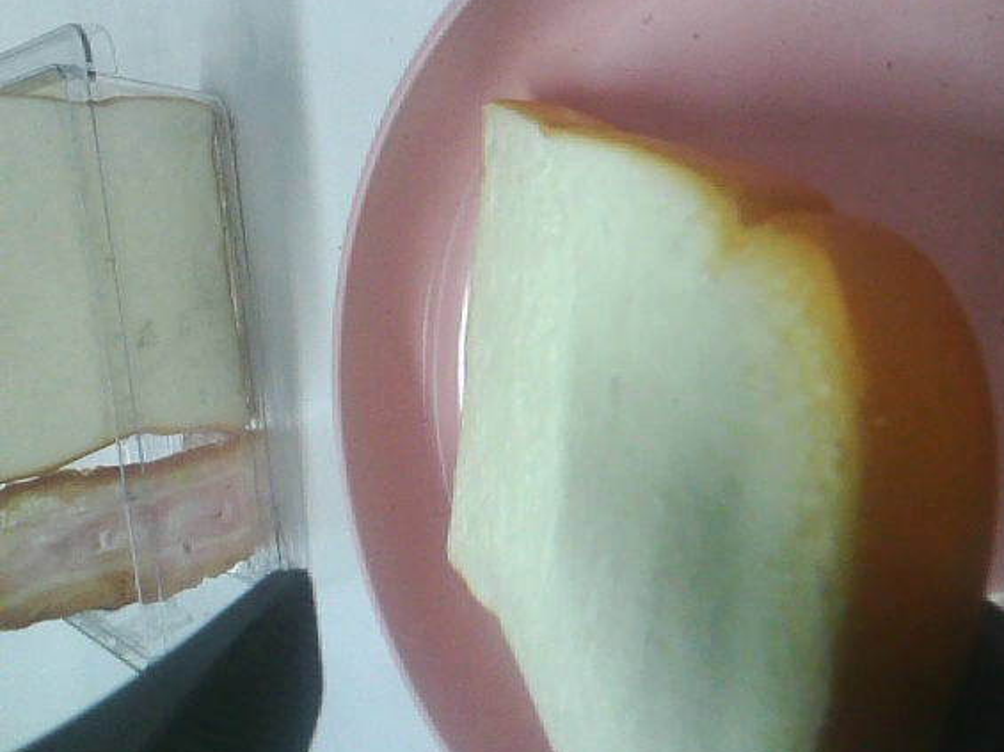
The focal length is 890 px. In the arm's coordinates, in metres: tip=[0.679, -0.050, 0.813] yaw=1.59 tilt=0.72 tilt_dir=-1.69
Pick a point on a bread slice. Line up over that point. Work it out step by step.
Bread slice: pixel (128, 349)
Where the gripper would land: (794, 484)
Error right in the picture ≈ -0.193 m
Error up in the picture ≈ 0.002 m
Picture right, in the arm's axes = (cos(yaw), sin(yaw)) = (cos(1.59), sin(1.59)) = (-0.019, 1.000)
Picture up, in the arm's axes = (-sin(yaw), cos(yaw)) = (-1.000, -0.019)
Move = error right × picture right + error up × picture up = -0.193 × (-0.019, 1.000) + 0.002 × (-1.000, -0.019) = (0.002, -0.193) m
New position = tip + move = (0.679, -0.050) + (0.002, -0.193) = (0.681, -0.243) m
Distance to move = √(0.002² + (-0.193)²) = 0.193 m
Already lined up (within 0.02 m)? 0.193 ≥ 0.02, so no
